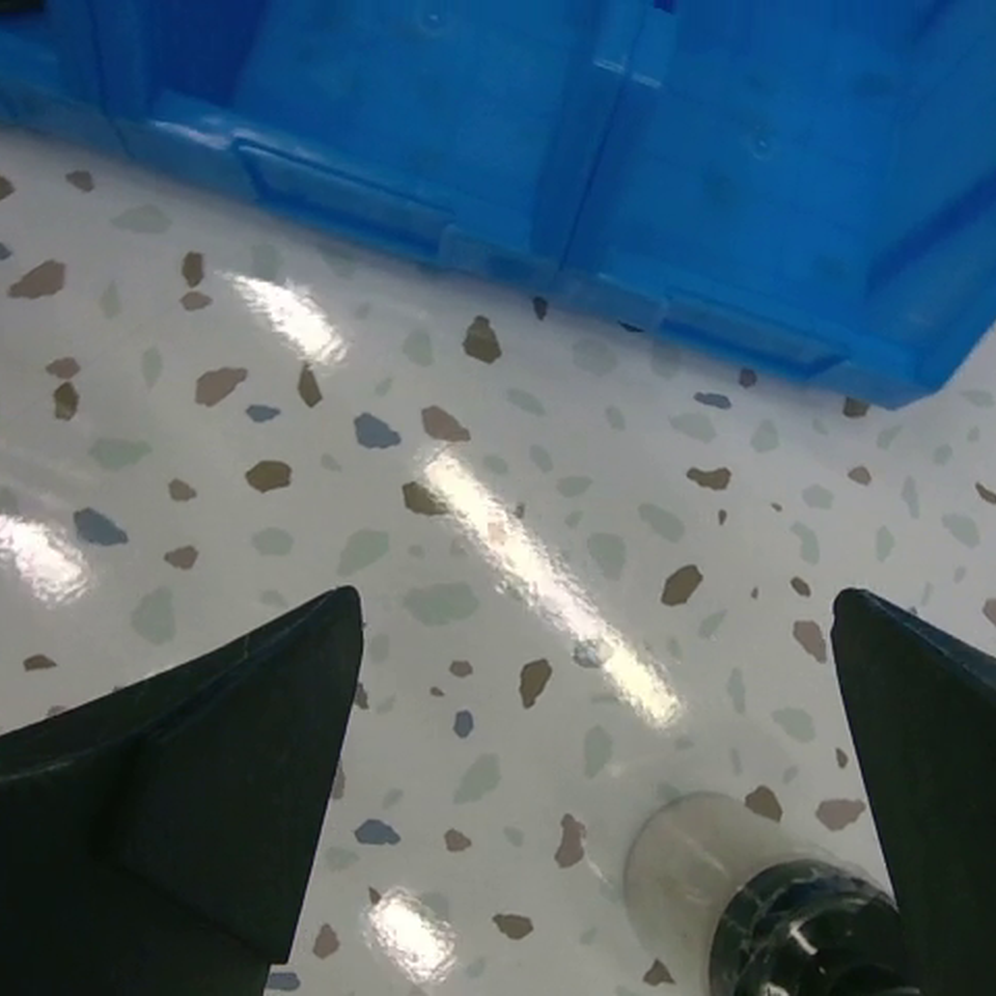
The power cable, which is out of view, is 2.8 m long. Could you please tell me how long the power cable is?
2.8 m long
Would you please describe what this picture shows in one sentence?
Two dark gripper fingers reach over a shiny, pale speckled surface, with a plastic bin at the top and a dark, glossy round object at the lower right.
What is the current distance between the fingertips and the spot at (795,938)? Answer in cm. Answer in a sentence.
Distance from the claw tips to the spot at (795,938) is estimated at 12.4 centimetres.
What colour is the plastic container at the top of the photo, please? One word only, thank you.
Blue
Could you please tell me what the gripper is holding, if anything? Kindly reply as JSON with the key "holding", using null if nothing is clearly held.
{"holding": null}
